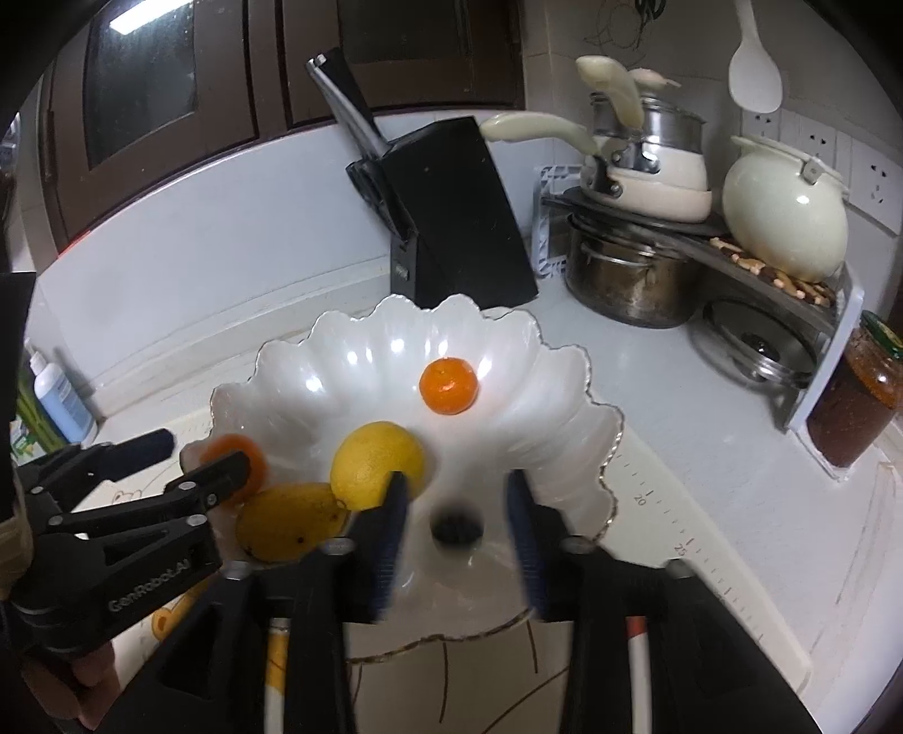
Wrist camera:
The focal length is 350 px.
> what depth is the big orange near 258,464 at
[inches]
Around 7.6in
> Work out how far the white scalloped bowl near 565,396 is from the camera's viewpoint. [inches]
Around 9.2in
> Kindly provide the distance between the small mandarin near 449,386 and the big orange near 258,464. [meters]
Around 0.149m
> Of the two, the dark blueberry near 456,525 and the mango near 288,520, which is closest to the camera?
The mango
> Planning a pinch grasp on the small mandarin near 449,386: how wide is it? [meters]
Around 0.046m
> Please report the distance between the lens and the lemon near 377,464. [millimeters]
Around 190mm
